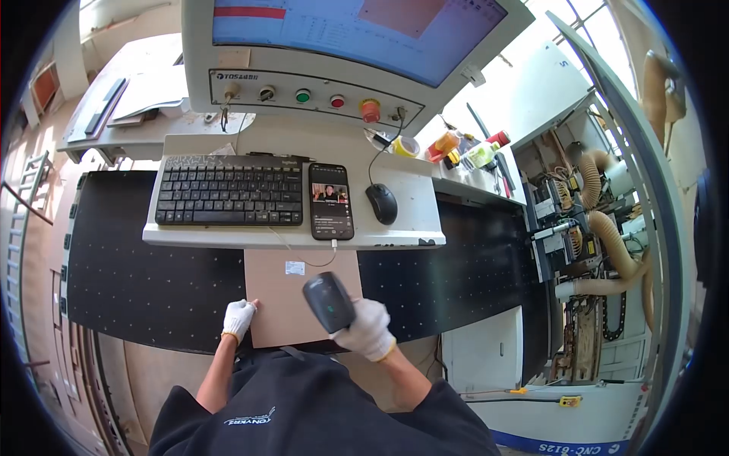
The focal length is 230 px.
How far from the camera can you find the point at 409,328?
79.8 cm

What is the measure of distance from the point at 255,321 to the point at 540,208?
1.667m

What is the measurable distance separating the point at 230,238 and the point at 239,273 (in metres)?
0.347

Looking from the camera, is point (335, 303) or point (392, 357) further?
point (392, 357)

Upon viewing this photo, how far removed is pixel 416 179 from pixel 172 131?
0.708m

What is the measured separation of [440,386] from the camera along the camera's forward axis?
0.397 meters

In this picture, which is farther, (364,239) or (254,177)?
(364,239)

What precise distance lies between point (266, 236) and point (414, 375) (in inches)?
15.31

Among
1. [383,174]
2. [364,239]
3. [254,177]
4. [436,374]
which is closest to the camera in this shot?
[254,177]

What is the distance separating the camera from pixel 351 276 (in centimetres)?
75.3

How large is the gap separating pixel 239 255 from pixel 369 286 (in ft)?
1.429

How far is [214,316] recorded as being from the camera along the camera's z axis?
0.567 metres

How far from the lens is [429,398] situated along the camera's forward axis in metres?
0.380

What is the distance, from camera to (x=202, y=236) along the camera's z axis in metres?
0.331

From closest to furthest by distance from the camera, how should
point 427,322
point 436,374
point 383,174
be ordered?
point 383,174 → point 427,322 → point 436,374

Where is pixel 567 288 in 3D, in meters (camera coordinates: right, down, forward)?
(1.412, 0.403, 1.038)

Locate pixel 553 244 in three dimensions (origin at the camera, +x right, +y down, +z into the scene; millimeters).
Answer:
(1237, 102, 1069)

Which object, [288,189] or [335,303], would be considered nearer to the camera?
[335,303]

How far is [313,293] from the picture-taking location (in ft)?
1.186

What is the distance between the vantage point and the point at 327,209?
43.7 centimetres

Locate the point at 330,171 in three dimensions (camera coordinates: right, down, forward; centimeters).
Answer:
(-5.1, -11.5, 47.0)

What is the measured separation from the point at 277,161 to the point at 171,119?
479 mm

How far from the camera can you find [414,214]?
1.749 ft
